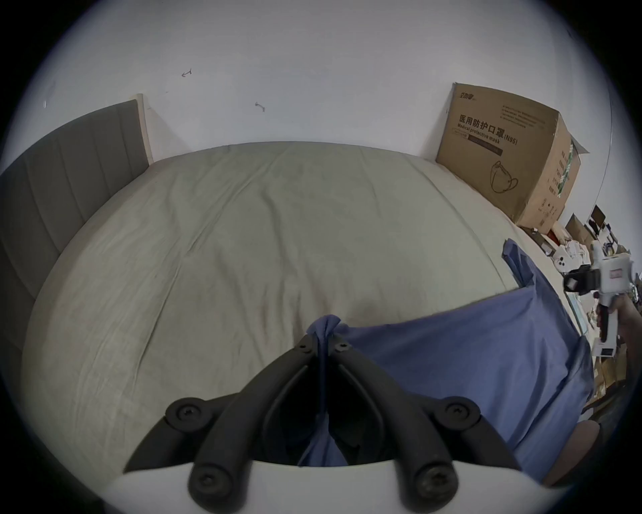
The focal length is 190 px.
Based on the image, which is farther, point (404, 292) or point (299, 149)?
point (299, 149)

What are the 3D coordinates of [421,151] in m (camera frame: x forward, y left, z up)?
(0.835, -0.542, 0.576)

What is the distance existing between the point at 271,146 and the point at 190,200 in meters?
0.450

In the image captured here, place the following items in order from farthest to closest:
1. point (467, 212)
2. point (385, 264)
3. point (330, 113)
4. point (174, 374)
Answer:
point (330, 113) → point (467, 212) → point (385, 264) → point (174, 374)

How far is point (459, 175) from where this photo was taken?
0.712 meters

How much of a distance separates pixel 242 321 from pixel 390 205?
0.322 m

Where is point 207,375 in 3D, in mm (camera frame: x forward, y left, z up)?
(121, 96, -99)

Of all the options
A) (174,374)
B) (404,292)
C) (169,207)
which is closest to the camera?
(174,374)

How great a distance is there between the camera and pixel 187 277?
189mm

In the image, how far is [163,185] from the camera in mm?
383

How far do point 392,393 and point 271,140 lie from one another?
3.004ft

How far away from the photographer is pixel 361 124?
724 mm

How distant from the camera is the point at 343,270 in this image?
0.718 ft

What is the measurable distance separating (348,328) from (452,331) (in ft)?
0.388

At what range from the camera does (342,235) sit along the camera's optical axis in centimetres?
26.6

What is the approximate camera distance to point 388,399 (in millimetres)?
52

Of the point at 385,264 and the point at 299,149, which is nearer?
the point at 385,264

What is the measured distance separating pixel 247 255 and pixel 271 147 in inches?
22.64

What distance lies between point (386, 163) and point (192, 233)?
2.051 feet

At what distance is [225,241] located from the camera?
0.776 feet

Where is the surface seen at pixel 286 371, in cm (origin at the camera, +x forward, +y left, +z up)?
(7.0, 1.5, -4.8)

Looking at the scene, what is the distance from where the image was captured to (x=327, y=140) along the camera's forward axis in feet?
2.501
